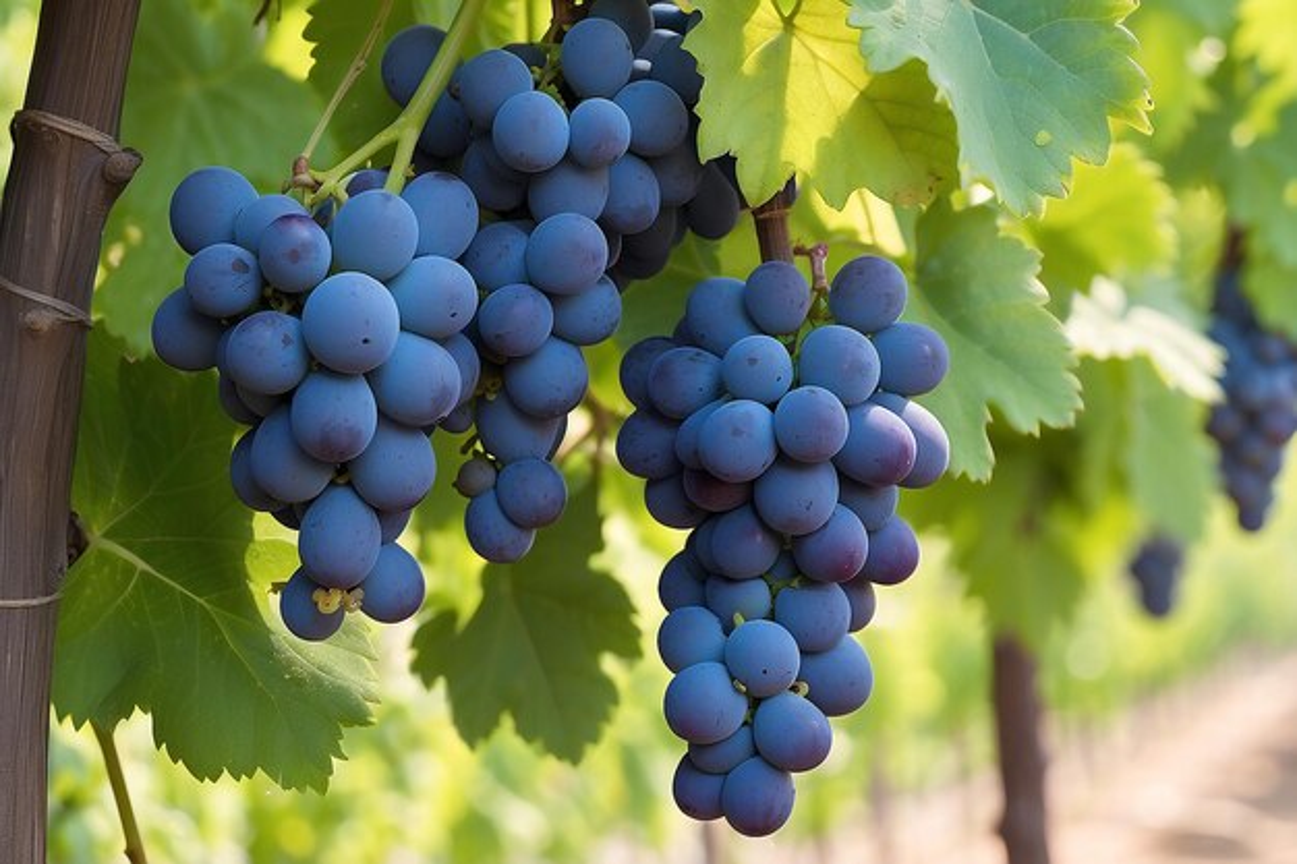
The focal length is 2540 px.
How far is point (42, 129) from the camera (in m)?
0.590
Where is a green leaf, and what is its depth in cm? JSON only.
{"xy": [191, 595], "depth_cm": 63.6}
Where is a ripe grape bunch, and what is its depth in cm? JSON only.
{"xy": [780, 512], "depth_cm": 55.1}
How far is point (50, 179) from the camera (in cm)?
59.2
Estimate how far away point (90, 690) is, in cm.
63.3
